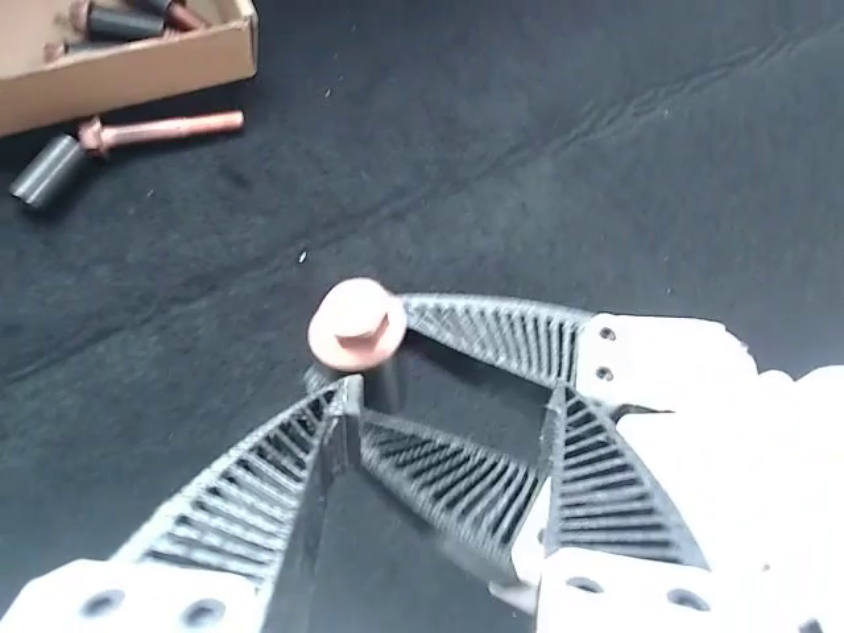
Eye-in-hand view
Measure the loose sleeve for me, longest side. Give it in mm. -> 38 millimetres
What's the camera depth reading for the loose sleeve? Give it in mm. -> 274 millimetres
